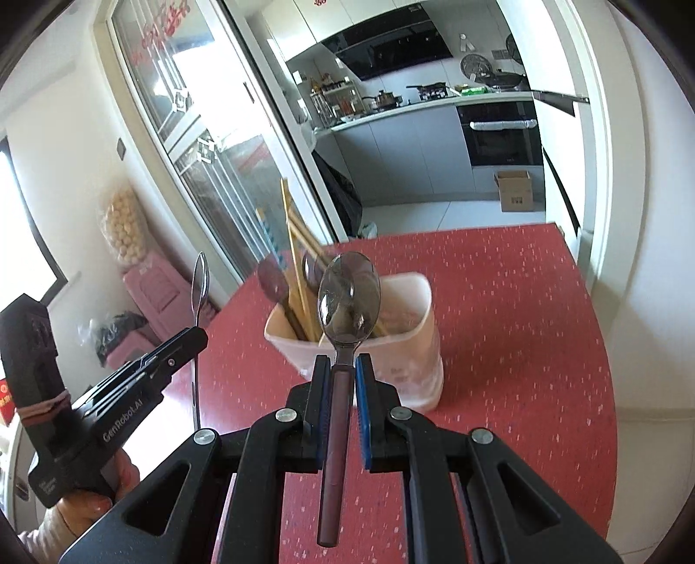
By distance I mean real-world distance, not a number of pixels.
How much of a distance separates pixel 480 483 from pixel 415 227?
1.825 metres

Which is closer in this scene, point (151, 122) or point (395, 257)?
point (395, 257)

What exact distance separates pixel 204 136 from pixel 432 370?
88.6cm

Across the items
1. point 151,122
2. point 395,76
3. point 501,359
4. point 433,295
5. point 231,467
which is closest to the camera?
point 231,467

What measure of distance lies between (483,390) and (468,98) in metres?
1.791

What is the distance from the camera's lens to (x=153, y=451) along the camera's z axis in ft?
1.100

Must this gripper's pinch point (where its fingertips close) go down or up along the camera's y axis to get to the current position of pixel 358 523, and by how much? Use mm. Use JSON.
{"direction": "down", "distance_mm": 183}

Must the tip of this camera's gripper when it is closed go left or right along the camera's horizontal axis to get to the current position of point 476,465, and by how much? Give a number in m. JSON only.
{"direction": "right", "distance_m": 0.035}

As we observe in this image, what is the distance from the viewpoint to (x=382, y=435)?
0.231 feet

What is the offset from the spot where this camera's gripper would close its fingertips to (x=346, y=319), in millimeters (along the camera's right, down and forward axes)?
(2, -25, 0)

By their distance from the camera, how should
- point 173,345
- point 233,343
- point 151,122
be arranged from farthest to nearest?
point 151,122, point 233,343, point 173,345

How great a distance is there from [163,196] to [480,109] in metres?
1.862

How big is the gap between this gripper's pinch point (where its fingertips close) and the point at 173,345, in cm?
12.0

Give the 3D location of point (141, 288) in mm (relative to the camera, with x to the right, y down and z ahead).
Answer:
(-1095, -45, 1176)

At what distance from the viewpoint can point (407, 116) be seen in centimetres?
152.3

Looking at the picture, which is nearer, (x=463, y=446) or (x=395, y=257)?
(x=463, y=446)

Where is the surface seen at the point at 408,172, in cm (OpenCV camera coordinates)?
(52.8, -95.6, 185.7)

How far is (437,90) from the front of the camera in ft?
4.736

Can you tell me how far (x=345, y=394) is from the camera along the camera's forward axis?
0.354 feet

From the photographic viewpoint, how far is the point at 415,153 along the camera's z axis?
67.13 inches

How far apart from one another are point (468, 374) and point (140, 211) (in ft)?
5.519

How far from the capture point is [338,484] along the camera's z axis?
8.0 centimetres

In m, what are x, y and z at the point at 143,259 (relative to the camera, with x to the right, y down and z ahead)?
(-1.084, -0.203, 1.172)

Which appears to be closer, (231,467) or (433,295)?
(231,467)

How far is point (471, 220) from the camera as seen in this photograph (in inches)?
61.09

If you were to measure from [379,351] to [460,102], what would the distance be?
1827 mm

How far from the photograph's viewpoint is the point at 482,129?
50.90 inches
